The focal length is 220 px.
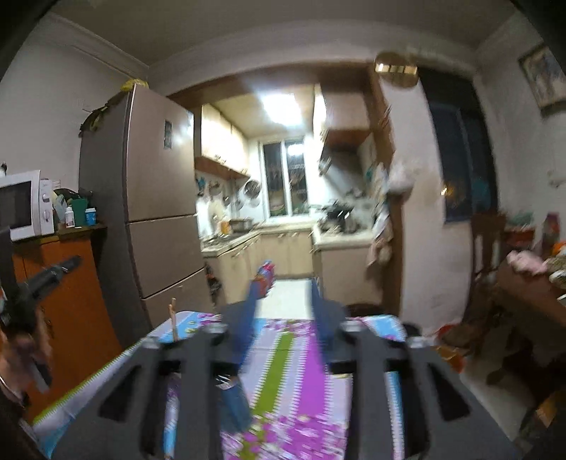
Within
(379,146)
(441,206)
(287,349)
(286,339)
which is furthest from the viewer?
(379,146)

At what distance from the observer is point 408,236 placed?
1265 mm

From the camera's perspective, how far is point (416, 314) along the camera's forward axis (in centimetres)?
132.7

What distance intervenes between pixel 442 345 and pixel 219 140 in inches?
112.65

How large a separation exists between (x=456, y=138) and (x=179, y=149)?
2.025 metres

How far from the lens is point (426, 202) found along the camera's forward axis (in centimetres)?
122.5

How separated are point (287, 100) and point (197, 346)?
2.672 meters

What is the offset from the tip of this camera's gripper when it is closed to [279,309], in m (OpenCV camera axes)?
(-0.054, 0.790, 2.151)

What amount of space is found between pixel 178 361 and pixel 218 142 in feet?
8.202

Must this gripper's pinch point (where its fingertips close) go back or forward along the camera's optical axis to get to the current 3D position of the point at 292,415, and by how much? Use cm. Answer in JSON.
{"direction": "forward", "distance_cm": 16.2}

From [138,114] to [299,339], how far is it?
1.162m

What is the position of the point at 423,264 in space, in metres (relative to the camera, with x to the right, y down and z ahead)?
(0.970, 0.210, 1.275)

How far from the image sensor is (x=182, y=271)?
3.636 ft

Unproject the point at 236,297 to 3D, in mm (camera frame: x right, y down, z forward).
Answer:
(-470, 625, 2028)

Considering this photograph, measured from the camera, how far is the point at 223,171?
8.917 ft

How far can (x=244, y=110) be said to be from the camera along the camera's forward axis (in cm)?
236.5

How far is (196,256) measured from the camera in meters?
1.257

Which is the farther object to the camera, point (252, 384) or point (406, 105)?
point (406, 105)

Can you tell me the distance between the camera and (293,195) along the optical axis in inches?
142.56

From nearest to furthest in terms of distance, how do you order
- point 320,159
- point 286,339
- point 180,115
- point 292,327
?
point 286,339 → point 292,327 → point 180,115 → point 320,159

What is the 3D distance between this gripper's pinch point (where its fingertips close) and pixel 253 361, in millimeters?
445

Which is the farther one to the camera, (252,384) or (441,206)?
(441,206)

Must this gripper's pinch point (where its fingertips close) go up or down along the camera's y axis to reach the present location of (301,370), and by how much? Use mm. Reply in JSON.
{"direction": "down", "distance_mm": 274}

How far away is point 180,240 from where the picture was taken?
1116mm

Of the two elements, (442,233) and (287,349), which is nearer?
(287,349)

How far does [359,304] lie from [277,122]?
8.644 ft

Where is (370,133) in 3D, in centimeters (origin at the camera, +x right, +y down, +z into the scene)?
(72.2, -84.8, 158.7)
